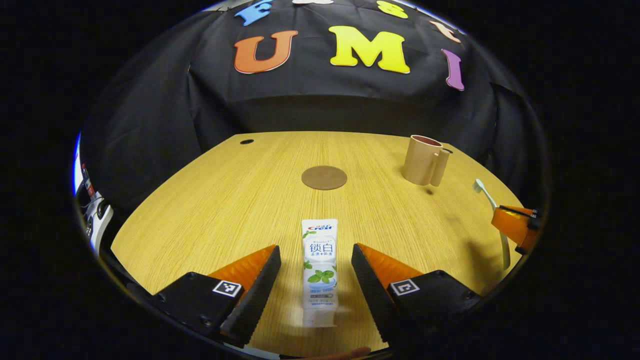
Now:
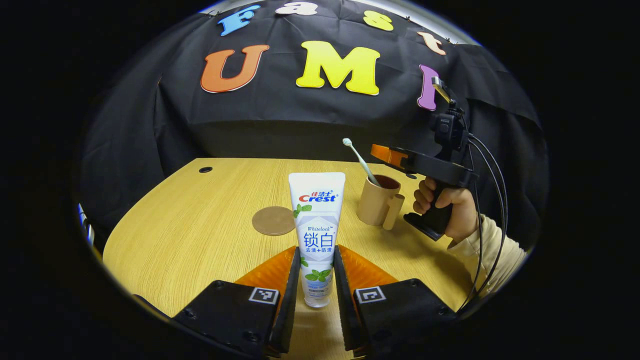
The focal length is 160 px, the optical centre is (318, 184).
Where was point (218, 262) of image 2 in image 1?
[266, 218]
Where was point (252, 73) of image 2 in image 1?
[286, 55]
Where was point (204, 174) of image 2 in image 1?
[246, 145]
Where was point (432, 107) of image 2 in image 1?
[460, 87]
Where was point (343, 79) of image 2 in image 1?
[375, 59]
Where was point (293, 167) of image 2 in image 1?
[335, 136]
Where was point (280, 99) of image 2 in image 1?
[317, 76]
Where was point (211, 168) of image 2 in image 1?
[252, 140]
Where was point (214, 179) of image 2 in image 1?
[257, 148]
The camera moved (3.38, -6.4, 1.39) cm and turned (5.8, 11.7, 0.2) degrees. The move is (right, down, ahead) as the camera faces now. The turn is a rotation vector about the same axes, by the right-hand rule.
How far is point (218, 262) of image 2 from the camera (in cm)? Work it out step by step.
Match in image 1: (266, 218)
Lens distortion: too large to triangulate
Depth ≈ 18.6 cm
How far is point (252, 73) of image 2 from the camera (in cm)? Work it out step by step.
Match in image 1: (286, 55)
Lens distortion: too large to triangulate
Depth ≈ 44.2 cm
